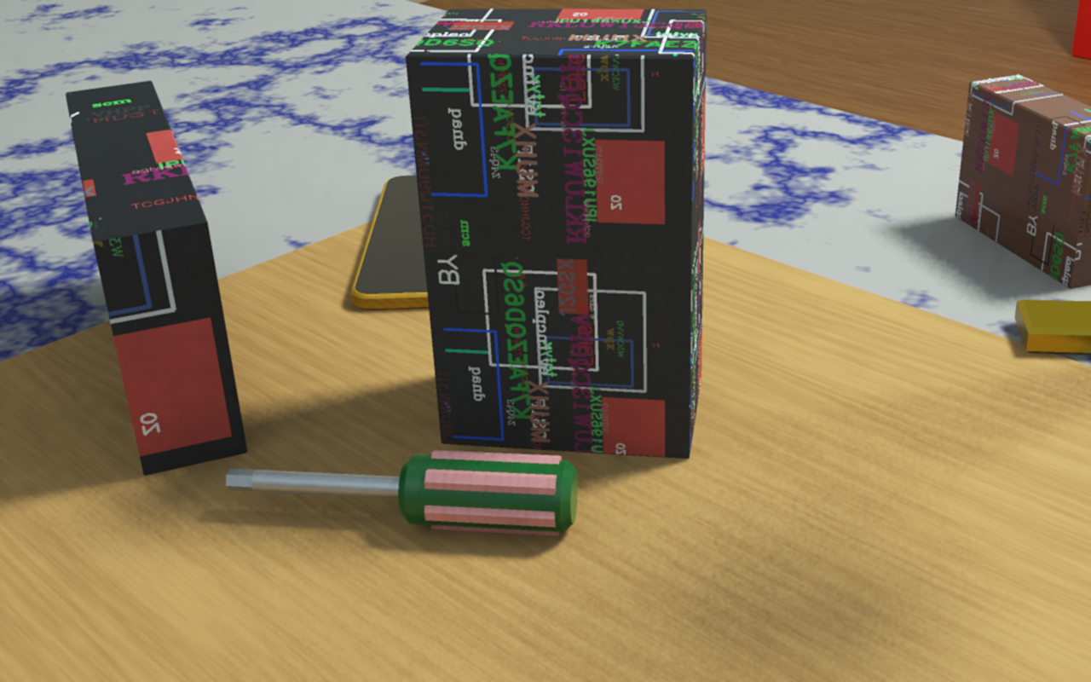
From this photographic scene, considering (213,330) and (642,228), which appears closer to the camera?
(642,228)

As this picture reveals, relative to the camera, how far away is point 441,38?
45.7 centimetres

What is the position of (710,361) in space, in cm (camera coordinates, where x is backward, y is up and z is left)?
(-56.2, -0.9, -6.9)

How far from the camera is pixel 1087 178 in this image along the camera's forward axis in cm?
58.3

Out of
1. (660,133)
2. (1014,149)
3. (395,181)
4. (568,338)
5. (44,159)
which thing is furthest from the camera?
(44,159)

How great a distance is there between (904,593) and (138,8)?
943mm

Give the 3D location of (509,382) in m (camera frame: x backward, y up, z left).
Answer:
(-0.495, -0.015, 0.013)

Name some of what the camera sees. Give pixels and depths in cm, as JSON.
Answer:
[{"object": "screwdriver", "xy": [449, 490], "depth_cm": 45.0}]

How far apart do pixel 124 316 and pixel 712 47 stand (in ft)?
9.51

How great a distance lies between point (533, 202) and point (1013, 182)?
0.939ft

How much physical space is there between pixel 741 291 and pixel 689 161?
18.7 cm

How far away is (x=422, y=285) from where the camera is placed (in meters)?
0.62

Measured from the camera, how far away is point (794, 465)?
0.49 meters

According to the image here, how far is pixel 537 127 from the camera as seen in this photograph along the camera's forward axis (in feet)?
1.46

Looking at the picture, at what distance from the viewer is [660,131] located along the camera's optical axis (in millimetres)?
439

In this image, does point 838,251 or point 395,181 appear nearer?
point 838,251

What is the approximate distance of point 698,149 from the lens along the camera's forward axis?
0.47 meters

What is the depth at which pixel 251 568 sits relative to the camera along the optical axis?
1.478 ft
